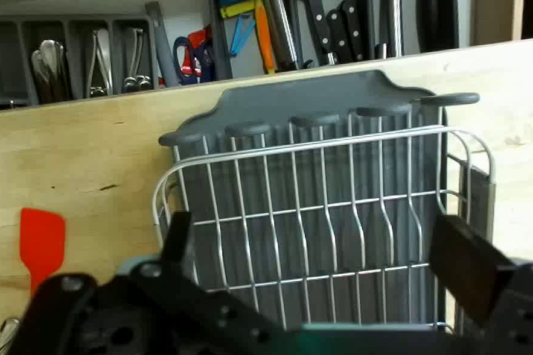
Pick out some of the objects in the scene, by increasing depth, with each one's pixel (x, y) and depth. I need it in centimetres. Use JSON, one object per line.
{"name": "gray drying mat", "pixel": [274, 105], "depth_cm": 46.8}
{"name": "metal wire dish rack", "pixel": [315, 218], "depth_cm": 49.9}
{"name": "red spatula", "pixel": [42, 232], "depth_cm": 55.5}
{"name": "black handled knife", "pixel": [340, 46], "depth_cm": 63.3}
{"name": "silver spoon", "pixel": [103, 46], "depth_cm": 65.4}

